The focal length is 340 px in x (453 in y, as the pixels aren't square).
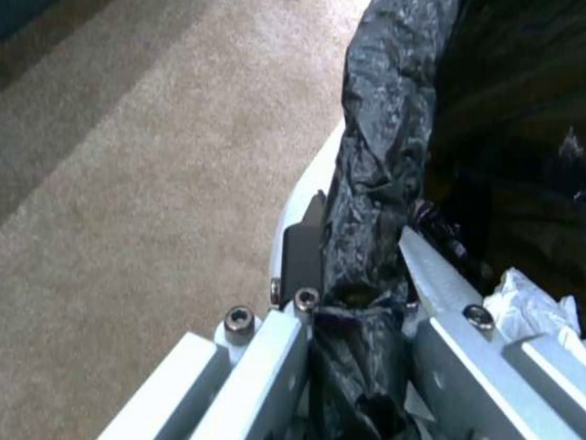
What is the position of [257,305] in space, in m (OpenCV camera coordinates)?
(-0.050, 0.092, 0.494)

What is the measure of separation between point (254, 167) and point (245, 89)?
133mm

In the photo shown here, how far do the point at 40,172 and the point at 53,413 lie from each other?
245 mm

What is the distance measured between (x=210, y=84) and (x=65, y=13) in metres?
0.25

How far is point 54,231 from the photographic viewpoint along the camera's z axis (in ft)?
1.50

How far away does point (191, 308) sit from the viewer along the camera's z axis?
1.535 ft

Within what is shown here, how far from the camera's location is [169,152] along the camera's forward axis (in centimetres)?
54.4

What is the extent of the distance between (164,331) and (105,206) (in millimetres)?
161

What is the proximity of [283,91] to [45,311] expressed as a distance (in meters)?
0.46

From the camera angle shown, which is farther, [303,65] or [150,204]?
[303,65]

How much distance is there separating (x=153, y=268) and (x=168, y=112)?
8.21 inches

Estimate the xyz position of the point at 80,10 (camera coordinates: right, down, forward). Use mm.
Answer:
(-368, -273, 594)

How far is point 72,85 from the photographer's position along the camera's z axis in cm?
53.8

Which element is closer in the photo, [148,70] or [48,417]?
[48,417]

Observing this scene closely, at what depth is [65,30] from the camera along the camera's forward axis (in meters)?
0.57

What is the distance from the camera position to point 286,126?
2.087 ft

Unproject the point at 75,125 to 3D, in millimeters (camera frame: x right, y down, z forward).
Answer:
(-327, -107, 516)

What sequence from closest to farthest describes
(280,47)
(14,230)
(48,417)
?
(48,417)
(14,230)
(280,47)

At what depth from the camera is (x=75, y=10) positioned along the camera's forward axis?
59.1 centimetres

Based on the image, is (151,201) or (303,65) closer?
(151,201)

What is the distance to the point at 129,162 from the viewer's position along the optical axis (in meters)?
0.52

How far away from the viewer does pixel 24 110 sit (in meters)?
0.50

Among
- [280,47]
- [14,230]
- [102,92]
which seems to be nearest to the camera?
[14,230]
